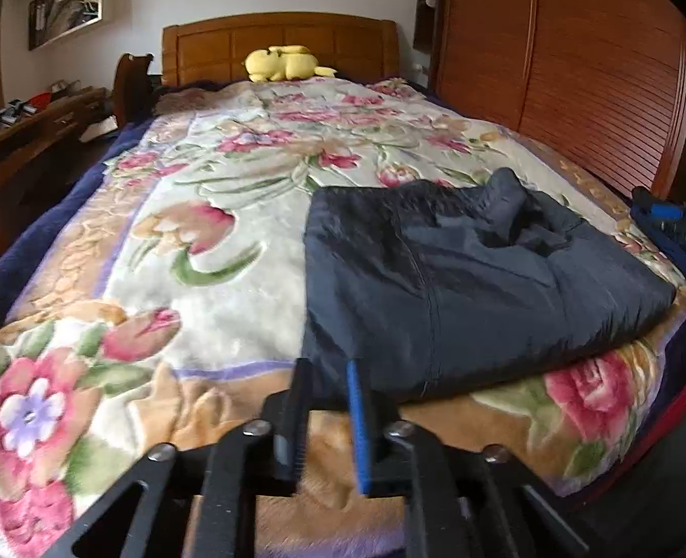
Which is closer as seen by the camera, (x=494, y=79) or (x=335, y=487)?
(x=335, y=487)

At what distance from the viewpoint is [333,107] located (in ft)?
3.58

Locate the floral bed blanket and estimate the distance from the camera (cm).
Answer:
(218, 236), 37.8 cm

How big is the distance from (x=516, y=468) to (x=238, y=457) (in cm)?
6.6

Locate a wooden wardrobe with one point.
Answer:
(567, 64)

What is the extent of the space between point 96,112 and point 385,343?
1965 mm

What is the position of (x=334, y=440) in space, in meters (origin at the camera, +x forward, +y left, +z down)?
(0.184, 0.005, 0.104)

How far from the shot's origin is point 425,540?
0.04 meters

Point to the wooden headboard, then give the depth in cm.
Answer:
(279, 41), 141.8 cm

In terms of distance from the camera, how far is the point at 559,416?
19.5 centimetres

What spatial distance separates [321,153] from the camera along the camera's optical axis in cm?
63.7

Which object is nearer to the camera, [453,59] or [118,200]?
[118,200]

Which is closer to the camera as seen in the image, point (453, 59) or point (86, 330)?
point (86, 330)

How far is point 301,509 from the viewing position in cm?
13.6

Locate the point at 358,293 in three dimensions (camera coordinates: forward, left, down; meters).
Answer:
(0.236, -0.011, 0.011)

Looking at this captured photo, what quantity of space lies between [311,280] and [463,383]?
14.9cm

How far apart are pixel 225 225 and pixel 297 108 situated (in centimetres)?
88.5

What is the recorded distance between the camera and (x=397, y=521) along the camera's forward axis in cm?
13.5

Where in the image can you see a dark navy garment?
(466, 287)

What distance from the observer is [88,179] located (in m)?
0.56

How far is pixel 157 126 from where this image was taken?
2.866 ft
